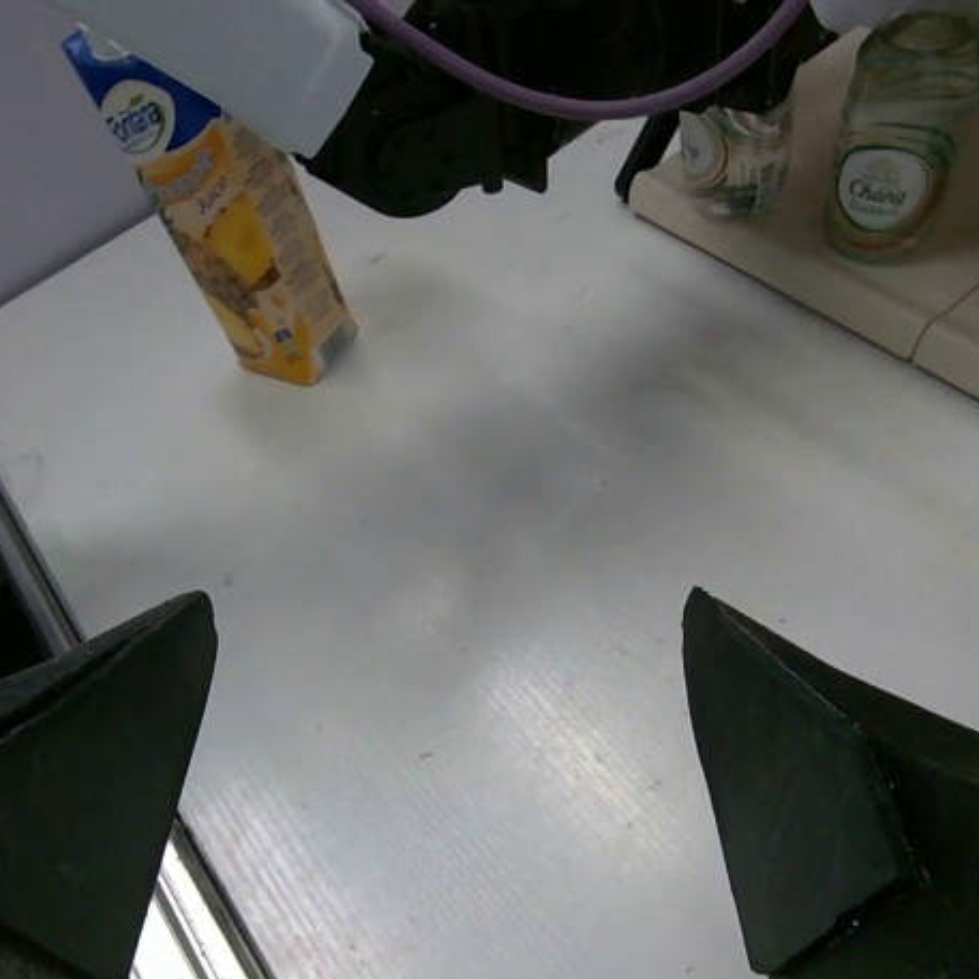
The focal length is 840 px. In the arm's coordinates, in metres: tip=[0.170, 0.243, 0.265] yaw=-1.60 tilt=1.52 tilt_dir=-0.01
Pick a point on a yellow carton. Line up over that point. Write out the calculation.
Yellow carton: pixel (247, 236)
Where the gripper would land: (589, 914)
Gap right in the image ≈ -0.159 m
Gap up in the image ≈ 0.337 m
Image right, in the arm's axes = (cos(yaw), sin(yaw)) = (cos(-1.60), sin(-1.60)) = (-0.029, -1.000)
Image up, in the arm's axes = (-sin(yaw), cos(yaw)) = (1.000, -0.029)
Move = gap right * image right + gap up * image up = -0.159 * (-0.029, -1.000) + 0.337 * (1.000, -0.029) = (0.342, 0.149) m
New position = tip + move = (0.170, 0.243) + (0.342, 0.149) = (0.512, 0.392) m
Length of the move = sqrt(0.342^2 + 0.149^2) = 0.373 m
Lined up to begin with (within 0.02 m)? 0.373 >= 0.02, so no
